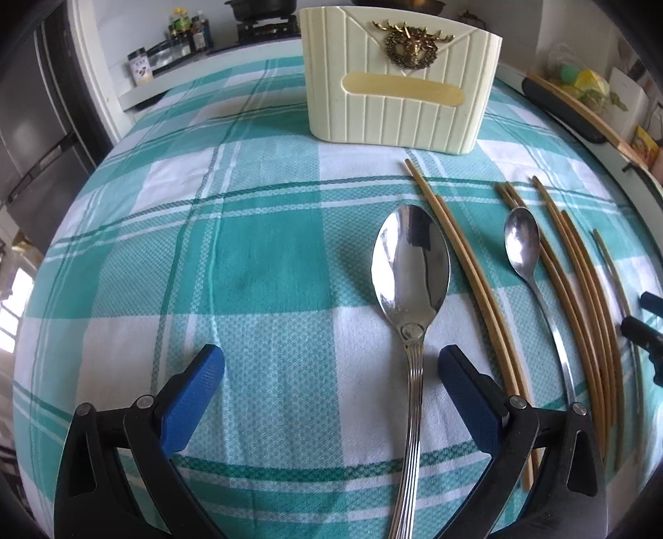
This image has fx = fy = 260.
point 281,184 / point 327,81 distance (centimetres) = 9.2
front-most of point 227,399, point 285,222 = point 227,399
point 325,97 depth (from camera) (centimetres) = 17.0
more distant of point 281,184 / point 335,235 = point 281,184
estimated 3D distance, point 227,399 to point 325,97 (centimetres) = 21.5
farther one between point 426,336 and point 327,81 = point 327,81
